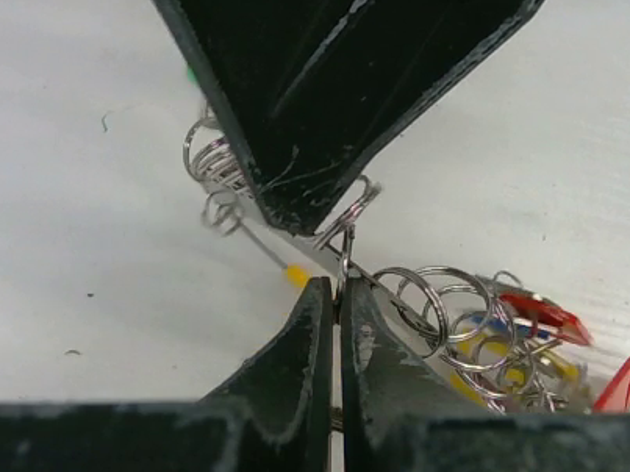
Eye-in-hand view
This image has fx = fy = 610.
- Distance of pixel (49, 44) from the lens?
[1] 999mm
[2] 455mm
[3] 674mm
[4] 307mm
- [4]
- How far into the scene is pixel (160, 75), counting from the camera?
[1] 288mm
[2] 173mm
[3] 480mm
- [1]
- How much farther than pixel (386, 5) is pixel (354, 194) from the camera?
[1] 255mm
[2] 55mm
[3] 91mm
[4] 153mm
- [4]
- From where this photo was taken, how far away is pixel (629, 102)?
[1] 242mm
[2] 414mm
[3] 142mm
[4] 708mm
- [1]
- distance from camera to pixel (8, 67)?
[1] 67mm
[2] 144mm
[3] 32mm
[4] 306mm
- [4]
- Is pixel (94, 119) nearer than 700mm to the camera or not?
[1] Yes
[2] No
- [1]
